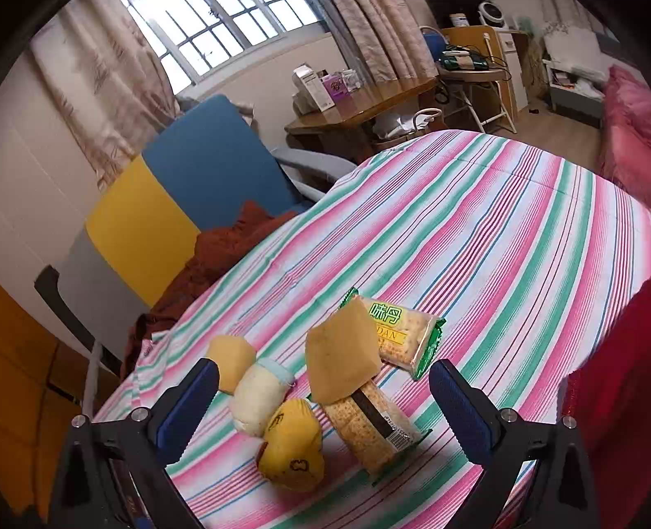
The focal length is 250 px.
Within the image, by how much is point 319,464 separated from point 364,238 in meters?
0.266

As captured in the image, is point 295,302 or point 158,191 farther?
point 158,191

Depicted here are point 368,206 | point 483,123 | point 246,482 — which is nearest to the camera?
point 246,482

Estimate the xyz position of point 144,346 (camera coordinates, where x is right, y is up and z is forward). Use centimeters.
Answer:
(-39.0, -16.7, 42.4)

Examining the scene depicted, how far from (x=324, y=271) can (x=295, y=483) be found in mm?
245

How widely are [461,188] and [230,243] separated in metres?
0.402

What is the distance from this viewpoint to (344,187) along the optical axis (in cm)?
43.0

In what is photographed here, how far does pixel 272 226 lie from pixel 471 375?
0.405m

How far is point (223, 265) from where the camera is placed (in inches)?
17.13

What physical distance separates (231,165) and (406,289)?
2.580ft

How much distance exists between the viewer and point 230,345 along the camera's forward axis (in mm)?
272

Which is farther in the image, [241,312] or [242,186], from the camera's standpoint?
[242,186]

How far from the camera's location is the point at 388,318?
22.0cm

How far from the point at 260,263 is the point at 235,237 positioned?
11.9 cm

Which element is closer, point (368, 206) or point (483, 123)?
point (368, 206)

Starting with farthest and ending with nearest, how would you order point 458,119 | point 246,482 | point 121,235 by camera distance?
1. point 458,119
2. point 121,235
3. point 246,482

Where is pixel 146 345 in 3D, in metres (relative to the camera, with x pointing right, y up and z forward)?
(-0.386, -0.165, 0.426)

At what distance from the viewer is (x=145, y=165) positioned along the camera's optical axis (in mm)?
696

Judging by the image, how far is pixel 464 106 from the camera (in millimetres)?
1179

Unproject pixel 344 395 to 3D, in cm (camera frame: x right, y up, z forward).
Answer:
(1.4, -9.7, 17.2)

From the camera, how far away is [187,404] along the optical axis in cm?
6.9

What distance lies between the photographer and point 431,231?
0.939ft

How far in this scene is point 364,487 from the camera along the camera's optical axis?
139mm
